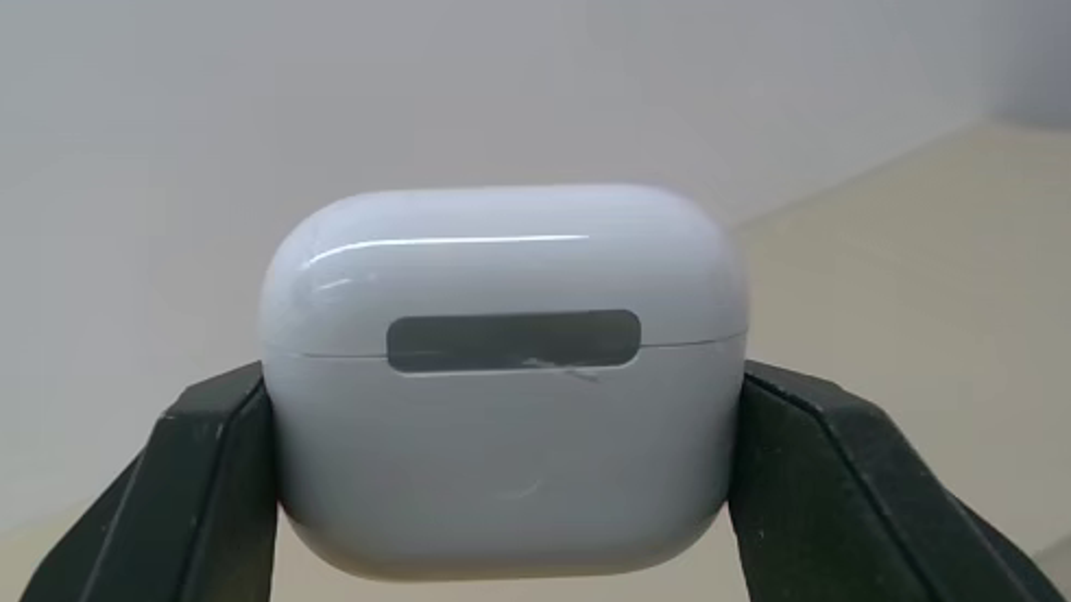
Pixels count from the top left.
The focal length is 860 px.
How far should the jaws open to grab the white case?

About 4.8 cm

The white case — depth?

About 8.4 cm

